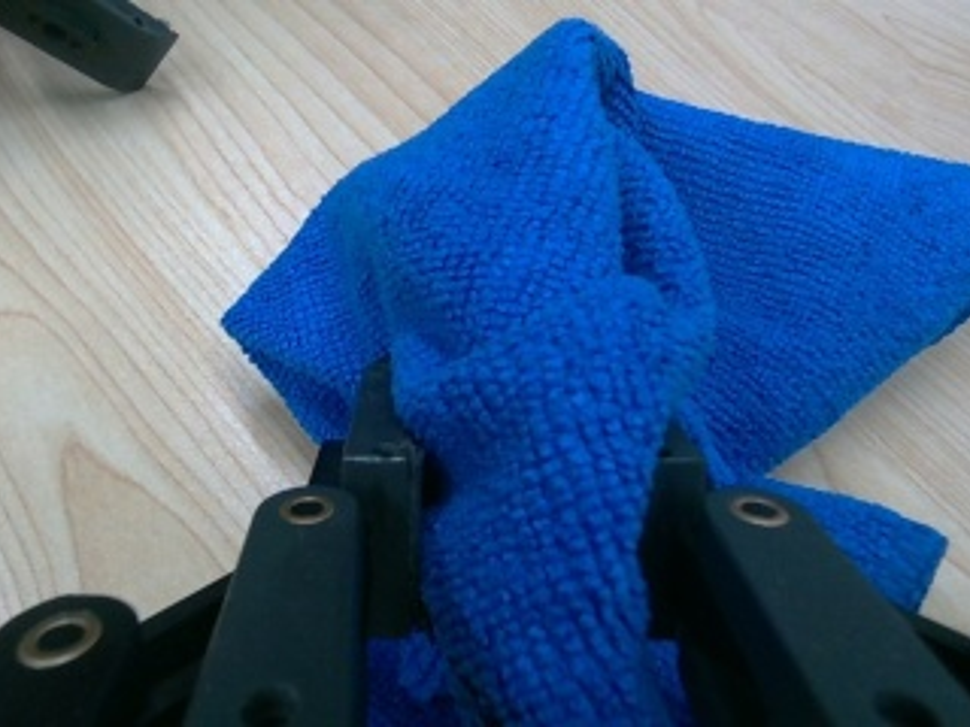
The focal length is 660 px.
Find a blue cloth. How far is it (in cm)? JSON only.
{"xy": [556, 216], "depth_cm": 8.4}
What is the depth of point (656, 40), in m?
0.214
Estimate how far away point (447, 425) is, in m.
0.078
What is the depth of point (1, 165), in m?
0.180
